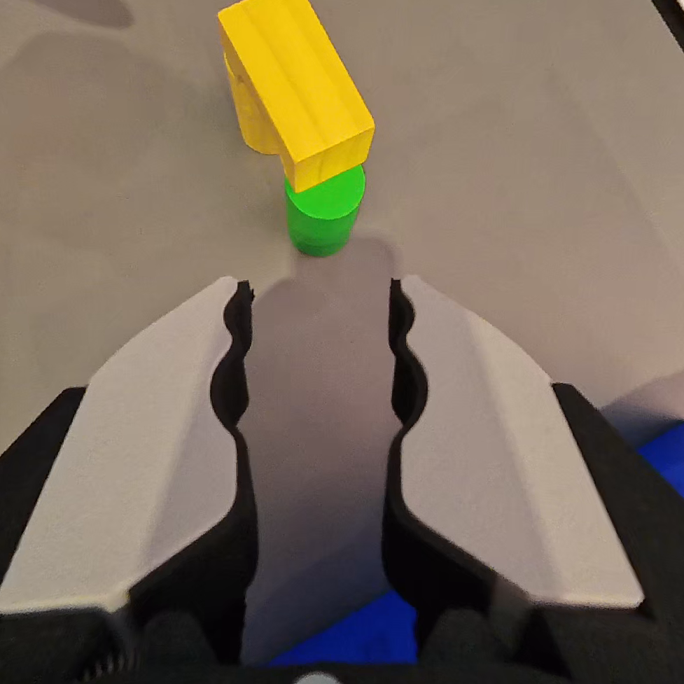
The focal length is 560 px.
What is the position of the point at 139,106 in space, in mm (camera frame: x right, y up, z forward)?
(-100, 117, 271)

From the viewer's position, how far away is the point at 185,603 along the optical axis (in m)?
0.070

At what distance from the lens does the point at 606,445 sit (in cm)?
8.5

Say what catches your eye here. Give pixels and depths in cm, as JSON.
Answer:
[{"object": "arch", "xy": [298, 80], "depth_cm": 18.5}, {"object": "green pillar", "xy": [323, 215], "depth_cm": 21.3}]

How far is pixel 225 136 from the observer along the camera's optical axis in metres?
0.274

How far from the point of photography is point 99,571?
0.066 metres

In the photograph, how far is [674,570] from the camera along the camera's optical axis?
69 millimetres

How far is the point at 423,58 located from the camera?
28.6cm

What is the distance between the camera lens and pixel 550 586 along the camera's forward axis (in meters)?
0.067

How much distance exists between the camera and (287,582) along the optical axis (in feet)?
0.847
